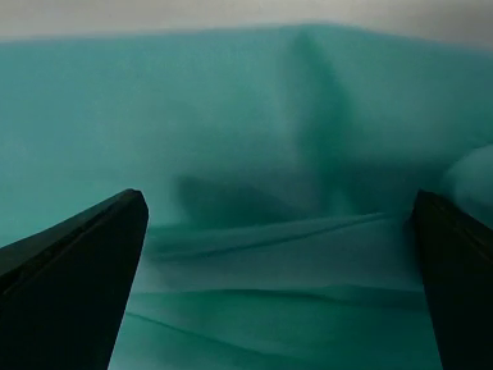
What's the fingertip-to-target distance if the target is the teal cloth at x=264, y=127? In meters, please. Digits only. 0.024
